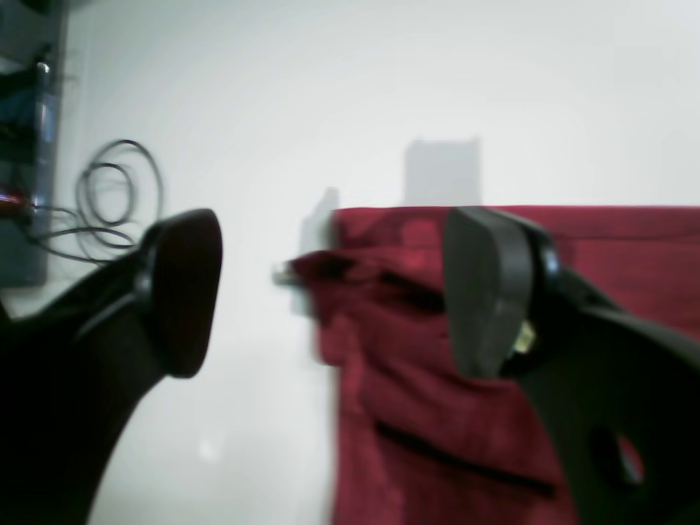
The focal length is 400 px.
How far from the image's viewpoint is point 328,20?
10.61 inches

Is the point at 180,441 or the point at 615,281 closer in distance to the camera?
the point at 615,281

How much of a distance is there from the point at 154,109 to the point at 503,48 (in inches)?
11.32

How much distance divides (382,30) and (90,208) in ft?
1.026

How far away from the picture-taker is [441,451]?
0.686 feet

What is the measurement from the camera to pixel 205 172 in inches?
12.16

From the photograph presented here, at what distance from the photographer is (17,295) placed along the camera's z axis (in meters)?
0.424

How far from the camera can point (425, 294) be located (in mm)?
218

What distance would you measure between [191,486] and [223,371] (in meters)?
0.091

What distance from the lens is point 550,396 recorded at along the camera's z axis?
3.12 inches

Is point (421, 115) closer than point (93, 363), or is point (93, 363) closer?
point (93, 363)

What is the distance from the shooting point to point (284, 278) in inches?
10.46

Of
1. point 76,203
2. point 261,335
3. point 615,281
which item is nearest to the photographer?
point 615,281

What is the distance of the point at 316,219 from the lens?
10.19 inches

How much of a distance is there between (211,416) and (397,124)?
0.238 m

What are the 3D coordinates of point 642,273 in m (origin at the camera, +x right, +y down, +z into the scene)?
(0.135, 0.005, 0.185)

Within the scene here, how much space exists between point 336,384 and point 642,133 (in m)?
0.205

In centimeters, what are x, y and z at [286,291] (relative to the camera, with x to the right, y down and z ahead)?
(-4.3, 1.9, 26.4)

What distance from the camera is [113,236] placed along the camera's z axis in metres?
0.353

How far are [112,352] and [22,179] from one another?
0.471 meters

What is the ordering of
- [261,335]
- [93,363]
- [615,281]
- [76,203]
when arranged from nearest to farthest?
1. [93,363]
2. [615,281]
3. [261,335]
4. [76,203]

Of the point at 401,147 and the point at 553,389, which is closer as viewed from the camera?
the point at 553,389

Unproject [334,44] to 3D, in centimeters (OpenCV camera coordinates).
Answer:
(-1.1, -14.6, 26.5)
